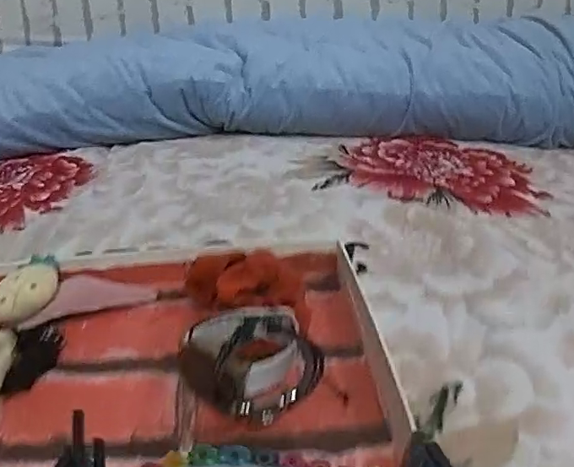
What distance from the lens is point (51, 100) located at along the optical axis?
74.8 cm

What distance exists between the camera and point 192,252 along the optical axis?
16.48 inches

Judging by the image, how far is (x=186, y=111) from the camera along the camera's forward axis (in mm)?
760

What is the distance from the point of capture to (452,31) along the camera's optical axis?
83.3cm

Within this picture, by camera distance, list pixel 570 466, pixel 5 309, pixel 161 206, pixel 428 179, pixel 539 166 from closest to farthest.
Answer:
pixel 570 466
pixel 5 309
pixel 161 206
pixel 428 179
pixel 539 166

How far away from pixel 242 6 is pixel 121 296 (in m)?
0.902

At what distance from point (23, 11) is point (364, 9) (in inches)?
31.39

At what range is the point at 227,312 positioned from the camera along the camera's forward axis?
1.084ft

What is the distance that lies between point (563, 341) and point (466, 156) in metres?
0.409

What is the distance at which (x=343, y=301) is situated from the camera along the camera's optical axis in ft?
1.304

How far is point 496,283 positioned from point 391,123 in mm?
399

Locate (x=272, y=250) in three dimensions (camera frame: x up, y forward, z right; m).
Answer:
(-0.014, 0.422, -0.012)

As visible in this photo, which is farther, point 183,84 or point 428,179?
point 183,84

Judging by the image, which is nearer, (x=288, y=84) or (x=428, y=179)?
(x=428, y=179)

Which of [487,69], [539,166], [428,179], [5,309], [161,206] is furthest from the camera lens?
[487,69]

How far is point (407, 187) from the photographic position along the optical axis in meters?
0.595

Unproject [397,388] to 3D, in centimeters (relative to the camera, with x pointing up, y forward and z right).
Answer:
(-8.4, 27.6, 6.2)

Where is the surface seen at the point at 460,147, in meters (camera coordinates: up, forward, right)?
(0.133, 0.740, 0.257)

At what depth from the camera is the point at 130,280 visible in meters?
0.412

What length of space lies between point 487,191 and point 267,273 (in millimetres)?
345

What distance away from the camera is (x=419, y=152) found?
2.355ft

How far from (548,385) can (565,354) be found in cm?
3.8

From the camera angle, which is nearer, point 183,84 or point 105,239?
point 105,239
